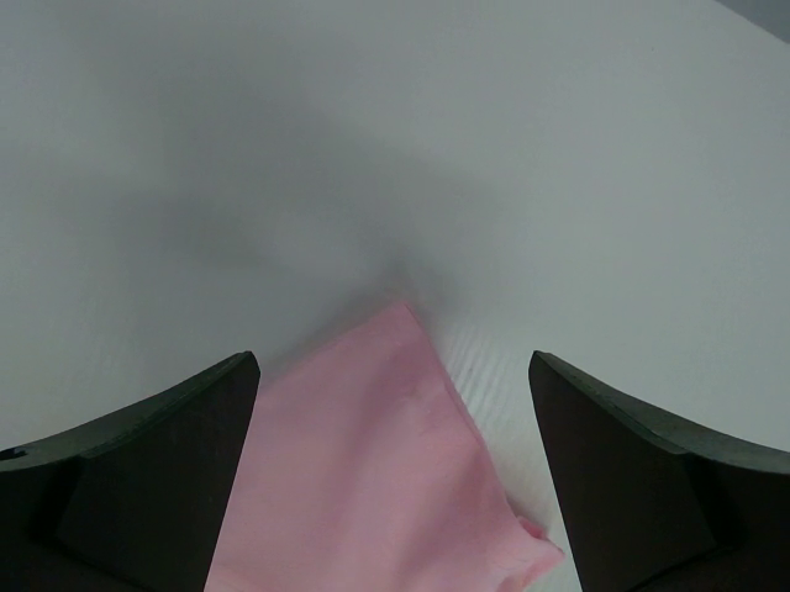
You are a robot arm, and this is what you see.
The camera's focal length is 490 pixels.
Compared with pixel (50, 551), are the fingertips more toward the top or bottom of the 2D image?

Top

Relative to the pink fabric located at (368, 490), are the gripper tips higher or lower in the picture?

Higher

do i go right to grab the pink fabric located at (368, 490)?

No

